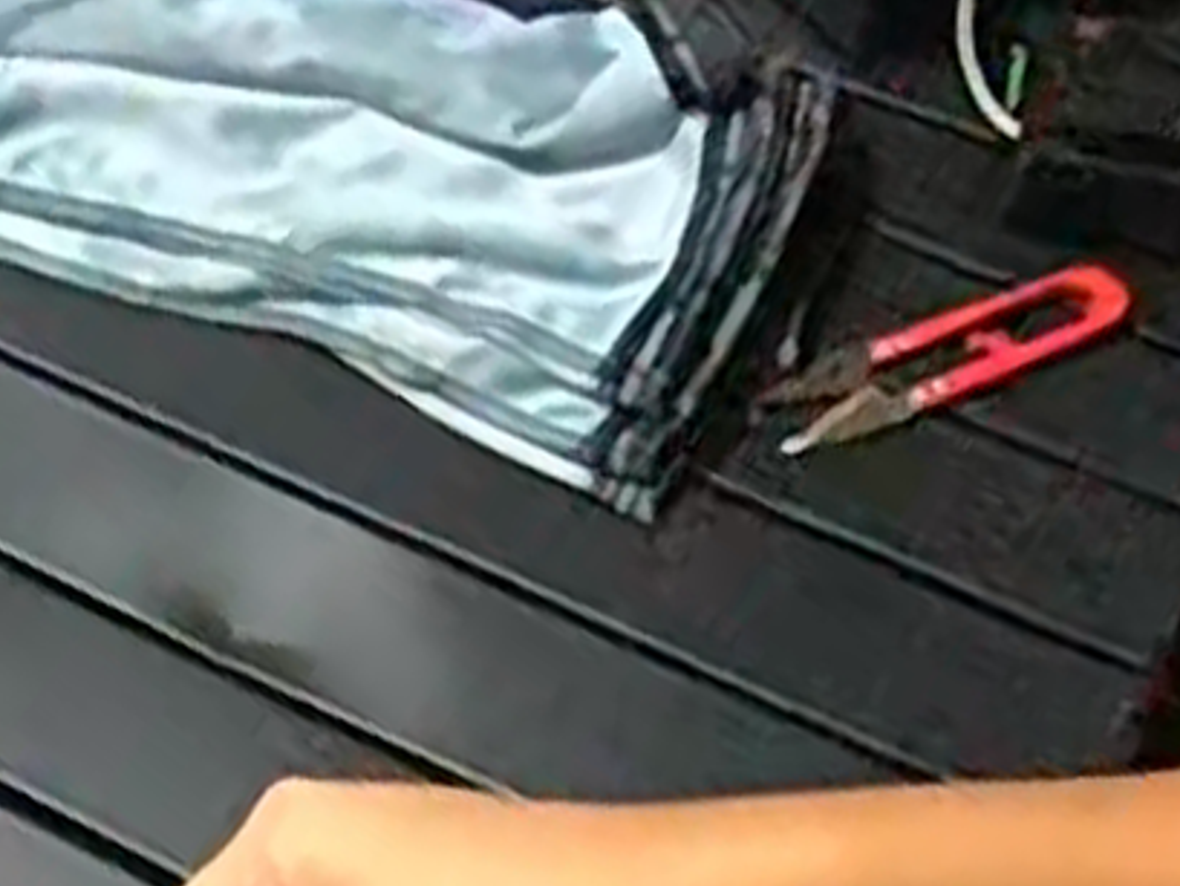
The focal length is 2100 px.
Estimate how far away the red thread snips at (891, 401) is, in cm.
61.1
